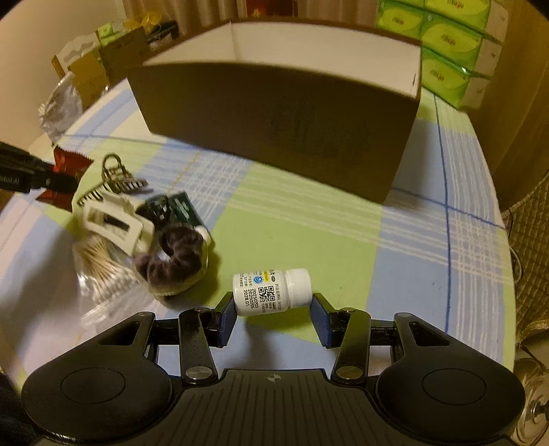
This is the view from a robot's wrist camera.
point (348,42) to point (57,190) dist (cm):
43
point (305,201) range from camera (cm):
25
farther-by point (348,42) vs point (288,90) (cm):
12
point (311,271) observed depth (cm):
21
line length point (311,271) to point (305,201) (cm):
7
point (57,190) depth value (cm):
18
depth of point (266,303) (cm):
13
